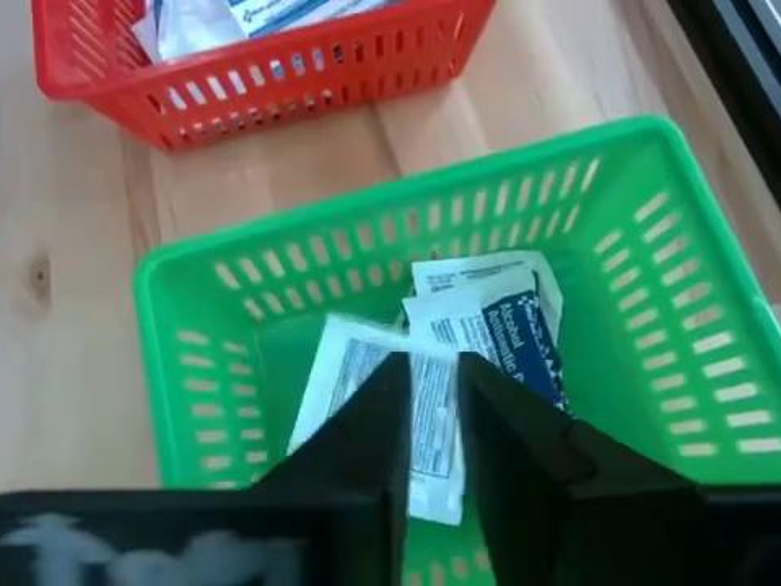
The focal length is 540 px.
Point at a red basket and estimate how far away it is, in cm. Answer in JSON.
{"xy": [296, 74], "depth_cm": 17.9}
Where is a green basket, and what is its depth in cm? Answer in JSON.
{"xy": [684, 376], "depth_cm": 15.9}
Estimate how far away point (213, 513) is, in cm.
3.5
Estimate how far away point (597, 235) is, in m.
0.183
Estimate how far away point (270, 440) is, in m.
0.175
